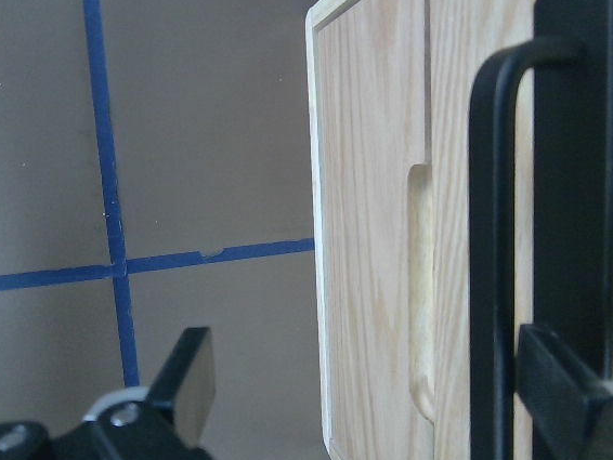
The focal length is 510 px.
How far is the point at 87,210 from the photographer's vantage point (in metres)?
0.33

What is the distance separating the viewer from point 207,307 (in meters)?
0.36

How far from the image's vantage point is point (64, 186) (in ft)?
1.06

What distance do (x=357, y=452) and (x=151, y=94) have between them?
0.884ft

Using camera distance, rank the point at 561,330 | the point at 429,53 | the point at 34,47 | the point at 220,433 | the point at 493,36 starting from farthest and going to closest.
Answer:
the point at 220,433, the point at 34,47, the point at 429,53, the point at 493,36, the point at 561,330

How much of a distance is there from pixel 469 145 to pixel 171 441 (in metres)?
0.10

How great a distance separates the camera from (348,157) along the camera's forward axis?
12.01 inches

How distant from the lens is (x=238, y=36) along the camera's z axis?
0.34m

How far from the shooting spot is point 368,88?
270 millimetres

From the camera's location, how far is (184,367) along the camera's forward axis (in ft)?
0.40

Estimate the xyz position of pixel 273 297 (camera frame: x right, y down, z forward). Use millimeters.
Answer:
(-24, 49, 373)

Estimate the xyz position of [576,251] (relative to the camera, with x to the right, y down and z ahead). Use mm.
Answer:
(77, 6, 142)

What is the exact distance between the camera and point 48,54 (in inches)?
12.28

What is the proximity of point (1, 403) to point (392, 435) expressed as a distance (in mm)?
247

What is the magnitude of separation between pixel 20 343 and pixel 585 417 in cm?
33.1

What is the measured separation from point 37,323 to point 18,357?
25 millimetres

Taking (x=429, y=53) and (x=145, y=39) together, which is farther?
(x=145, y=39)

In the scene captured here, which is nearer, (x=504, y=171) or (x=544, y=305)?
(x=504, y=171)

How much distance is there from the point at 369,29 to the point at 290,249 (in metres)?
0.17

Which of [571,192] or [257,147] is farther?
[257,147]

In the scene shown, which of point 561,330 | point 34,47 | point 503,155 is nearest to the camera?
point 503,155

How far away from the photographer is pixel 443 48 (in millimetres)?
199

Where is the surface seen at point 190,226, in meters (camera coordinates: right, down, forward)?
(-0.079, -0.002, 0.349)
